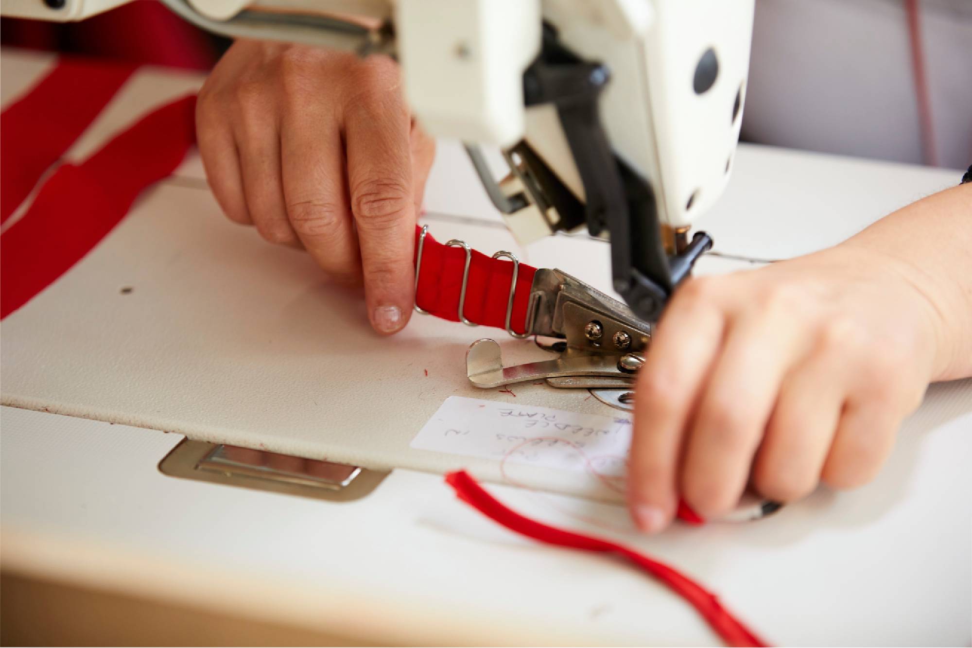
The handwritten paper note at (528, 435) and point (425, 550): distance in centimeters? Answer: 6
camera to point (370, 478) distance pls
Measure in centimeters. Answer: 41
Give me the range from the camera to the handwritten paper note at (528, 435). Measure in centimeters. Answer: 42
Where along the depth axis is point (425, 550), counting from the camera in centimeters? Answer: 38
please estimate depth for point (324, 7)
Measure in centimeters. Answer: 38
